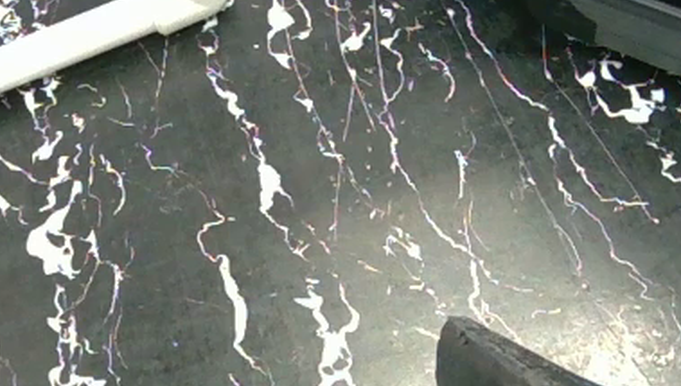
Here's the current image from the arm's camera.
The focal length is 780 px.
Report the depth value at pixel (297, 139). 430mm
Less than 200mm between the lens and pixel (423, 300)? nope
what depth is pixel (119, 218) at 417mm
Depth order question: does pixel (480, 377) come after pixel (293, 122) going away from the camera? nope
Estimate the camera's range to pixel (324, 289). 392mm
